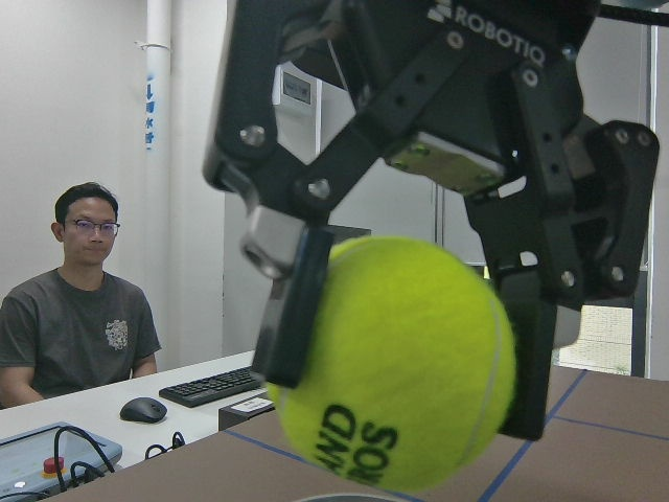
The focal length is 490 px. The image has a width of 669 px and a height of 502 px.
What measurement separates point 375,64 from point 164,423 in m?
1.077

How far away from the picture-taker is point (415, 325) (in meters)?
0.102

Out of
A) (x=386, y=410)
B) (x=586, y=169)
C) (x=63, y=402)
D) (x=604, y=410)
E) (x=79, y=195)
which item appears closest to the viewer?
(x=386, y=410)

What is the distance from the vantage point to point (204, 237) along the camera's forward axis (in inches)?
91.34

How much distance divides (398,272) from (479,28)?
7.6 centimetres

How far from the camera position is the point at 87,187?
5.056ft

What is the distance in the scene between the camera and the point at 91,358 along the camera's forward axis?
4.884 feet

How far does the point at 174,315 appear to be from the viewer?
94.71 inches

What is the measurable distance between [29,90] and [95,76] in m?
0.327

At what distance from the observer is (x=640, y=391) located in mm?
998

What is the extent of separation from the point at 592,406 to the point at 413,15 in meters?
0.969

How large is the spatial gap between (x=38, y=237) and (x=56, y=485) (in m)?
1.709

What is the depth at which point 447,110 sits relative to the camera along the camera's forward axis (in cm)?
12.8

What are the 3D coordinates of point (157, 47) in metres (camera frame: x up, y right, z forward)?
(0.998, -0.860, 2.353)

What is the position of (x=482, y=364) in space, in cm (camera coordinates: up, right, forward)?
(-2.4, 3.2, 10.4)

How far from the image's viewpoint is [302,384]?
4.22 inches

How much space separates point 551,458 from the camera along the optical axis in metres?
0.685

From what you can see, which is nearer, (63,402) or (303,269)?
(303,269)

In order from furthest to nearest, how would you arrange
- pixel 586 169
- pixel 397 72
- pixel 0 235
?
pixel 0 235 → pixel 586 169 → pixel 397 72

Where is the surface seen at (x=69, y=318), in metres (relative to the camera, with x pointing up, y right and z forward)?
(-0.198, -0.803, 1.469)

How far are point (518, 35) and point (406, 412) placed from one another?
0.111 metres

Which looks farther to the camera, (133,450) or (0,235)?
(0,235)

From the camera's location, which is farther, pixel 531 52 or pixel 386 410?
pixel 531 52
